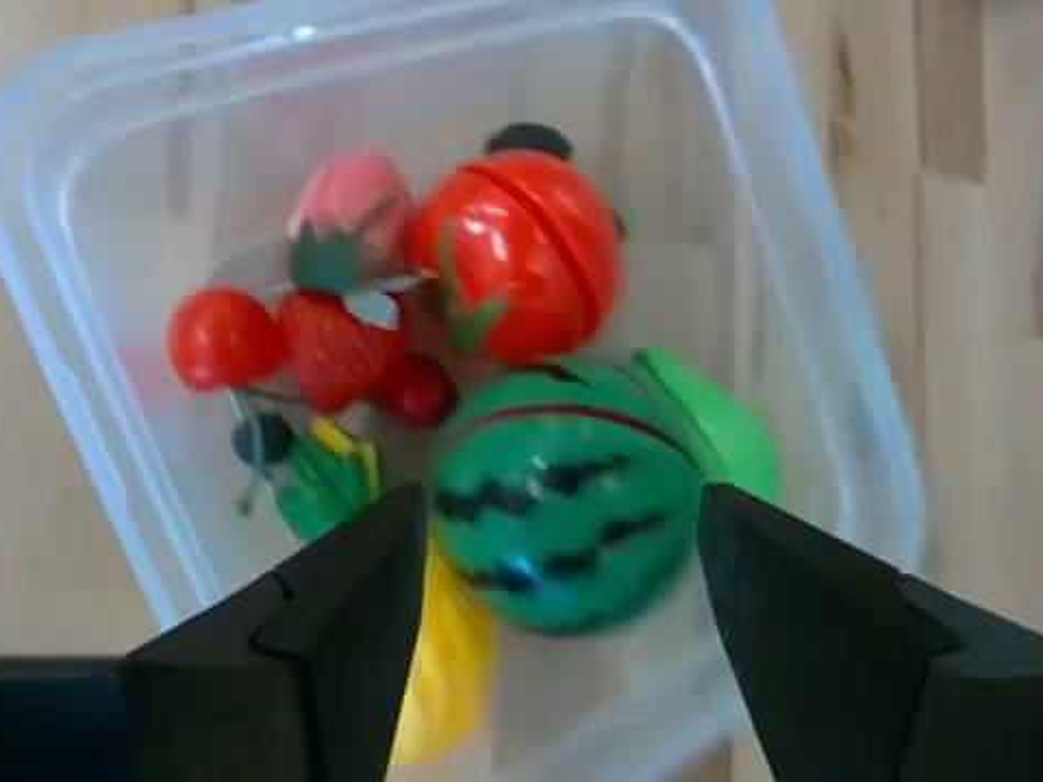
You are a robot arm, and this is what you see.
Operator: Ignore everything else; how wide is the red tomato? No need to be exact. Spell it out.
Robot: five centimetres
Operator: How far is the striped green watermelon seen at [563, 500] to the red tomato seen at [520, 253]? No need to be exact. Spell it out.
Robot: six centimetres
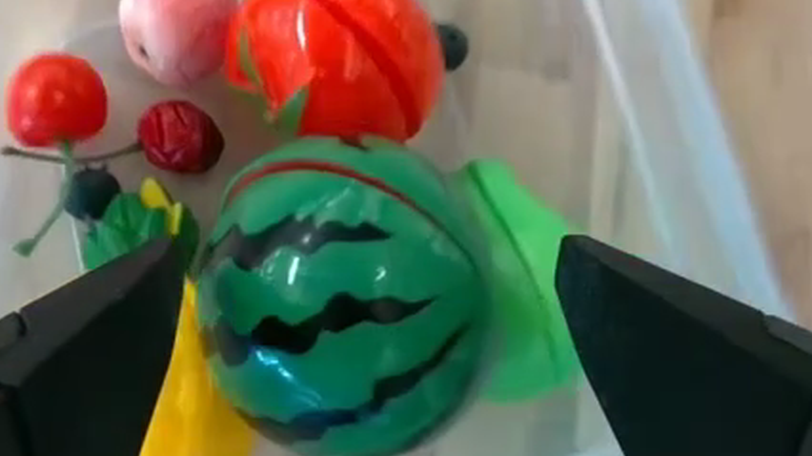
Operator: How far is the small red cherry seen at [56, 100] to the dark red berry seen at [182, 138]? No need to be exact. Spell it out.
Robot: three centimetres
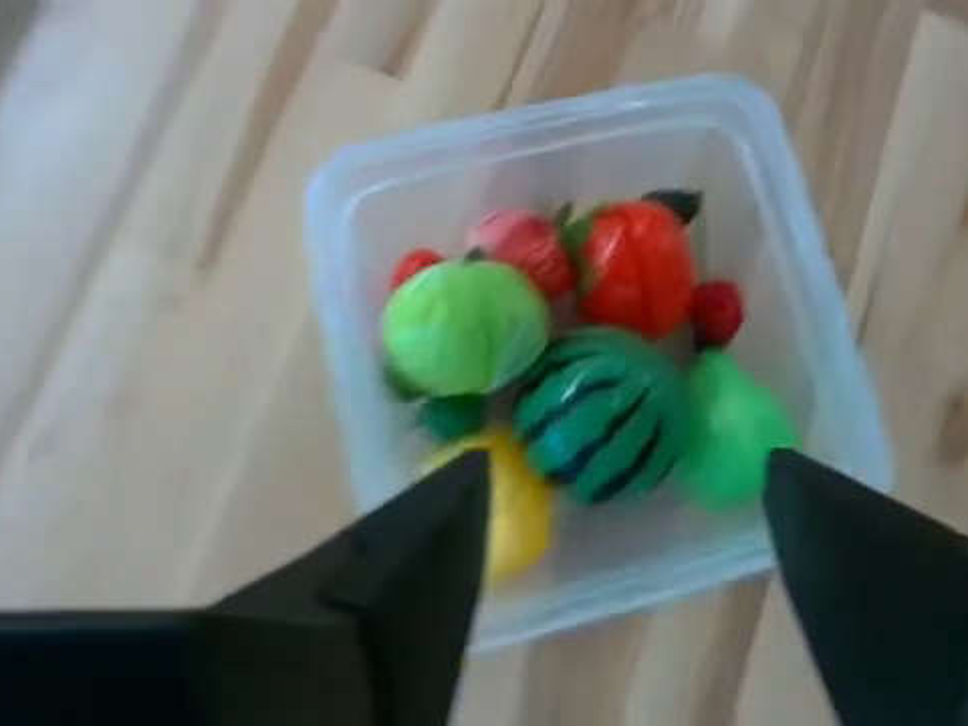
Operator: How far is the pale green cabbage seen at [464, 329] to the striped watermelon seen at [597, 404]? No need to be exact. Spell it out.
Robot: five centimetres
